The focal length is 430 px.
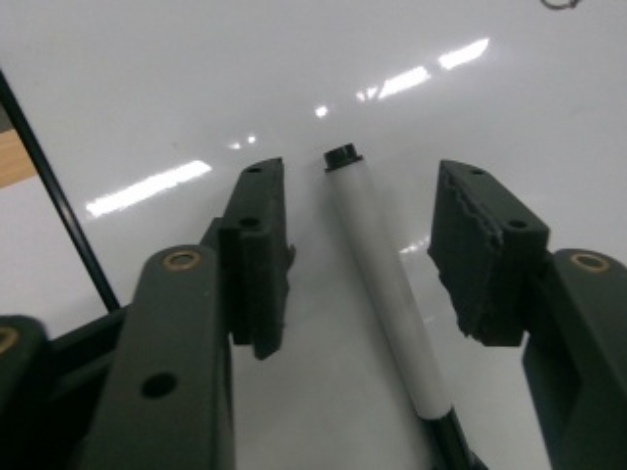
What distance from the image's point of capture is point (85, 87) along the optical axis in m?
0.107

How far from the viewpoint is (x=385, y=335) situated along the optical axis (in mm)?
120

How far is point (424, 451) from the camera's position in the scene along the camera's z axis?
0.123 meters

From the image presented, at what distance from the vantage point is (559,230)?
0.408 feet

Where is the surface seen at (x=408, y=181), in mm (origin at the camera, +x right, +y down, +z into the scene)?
(27, -15, 118)

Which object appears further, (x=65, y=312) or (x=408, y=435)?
(x=65, y=312)

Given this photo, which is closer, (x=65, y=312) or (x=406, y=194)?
(x=406, y=194)

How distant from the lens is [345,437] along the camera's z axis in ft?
0.389

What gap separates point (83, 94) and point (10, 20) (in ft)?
0.075

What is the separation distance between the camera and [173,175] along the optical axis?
110mm

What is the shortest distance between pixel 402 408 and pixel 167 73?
0.112 meters

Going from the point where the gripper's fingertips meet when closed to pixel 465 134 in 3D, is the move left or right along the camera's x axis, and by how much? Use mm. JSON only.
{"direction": "right", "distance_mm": 33}

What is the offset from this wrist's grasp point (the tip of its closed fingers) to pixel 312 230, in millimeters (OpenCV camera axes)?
(-10, 3, 9)

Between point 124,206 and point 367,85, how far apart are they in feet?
0.233

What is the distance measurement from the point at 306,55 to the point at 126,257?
7.1cm

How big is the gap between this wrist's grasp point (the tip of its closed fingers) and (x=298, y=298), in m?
0.028

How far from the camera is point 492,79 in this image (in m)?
0.119

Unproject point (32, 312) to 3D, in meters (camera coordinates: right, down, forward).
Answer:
(-0.154, 0.043, 0.239)

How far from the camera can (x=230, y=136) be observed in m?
0.113

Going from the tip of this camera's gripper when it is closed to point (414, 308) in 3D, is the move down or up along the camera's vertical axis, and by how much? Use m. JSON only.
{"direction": "down", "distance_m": 0.024}

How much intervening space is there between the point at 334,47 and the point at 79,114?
0.067 m

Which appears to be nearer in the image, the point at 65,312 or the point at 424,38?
the point at 424,38

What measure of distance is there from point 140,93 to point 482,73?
0.306 ft

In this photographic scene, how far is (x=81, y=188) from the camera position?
107 millimetres

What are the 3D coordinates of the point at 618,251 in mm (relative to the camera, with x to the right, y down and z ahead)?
(95, 5, 127)
